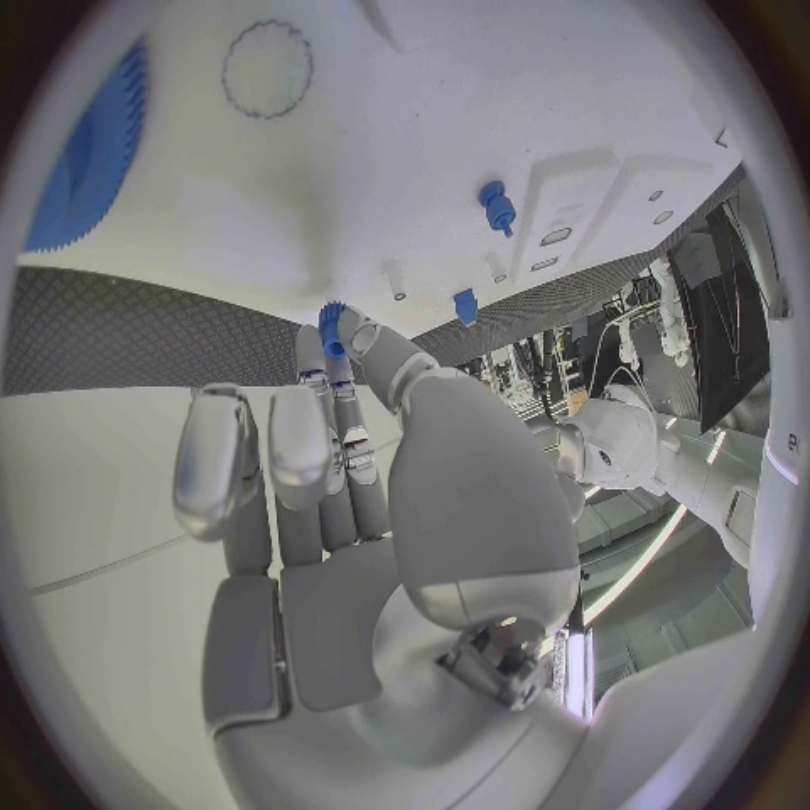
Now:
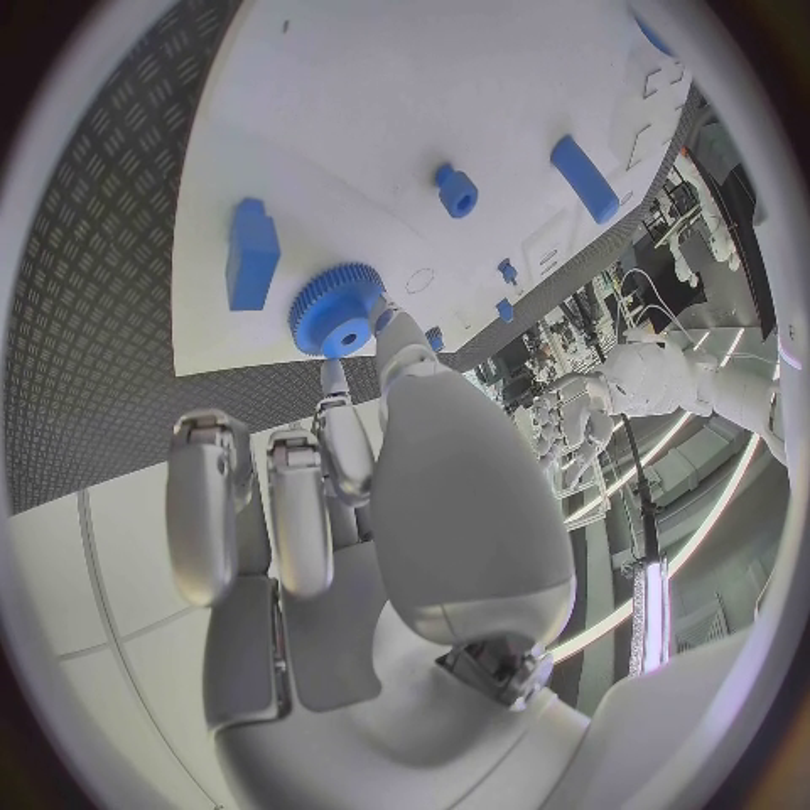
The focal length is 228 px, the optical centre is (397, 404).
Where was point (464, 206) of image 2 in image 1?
moved
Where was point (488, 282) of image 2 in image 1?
[456, 223]
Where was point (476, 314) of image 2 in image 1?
[421, 295]
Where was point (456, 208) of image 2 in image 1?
moved
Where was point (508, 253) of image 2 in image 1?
[509, 170]
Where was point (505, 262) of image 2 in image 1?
[498, 187]
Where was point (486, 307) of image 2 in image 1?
[439, 290]
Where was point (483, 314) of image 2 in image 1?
[431, 301]
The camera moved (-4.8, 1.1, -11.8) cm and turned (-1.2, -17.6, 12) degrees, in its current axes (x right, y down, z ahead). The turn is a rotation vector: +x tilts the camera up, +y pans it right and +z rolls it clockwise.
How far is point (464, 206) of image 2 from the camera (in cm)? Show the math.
Match in image 1: it moved, so can't triangulate
Depth by eye ~ 7.0 cm
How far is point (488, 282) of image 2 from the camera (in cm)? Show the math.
Match in image 1: (456, 223)
Lens distortion: too large to triangulate
Depth by eye ~ 21.0 cm
